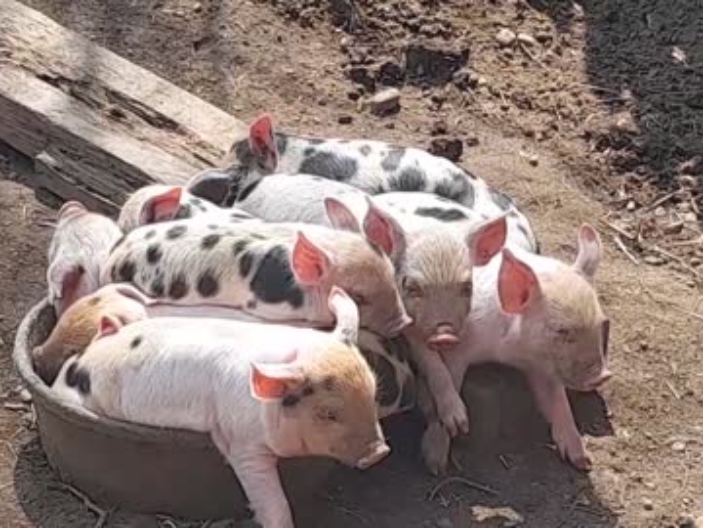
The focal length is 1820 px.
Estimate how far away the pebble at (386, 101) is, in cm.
612.9
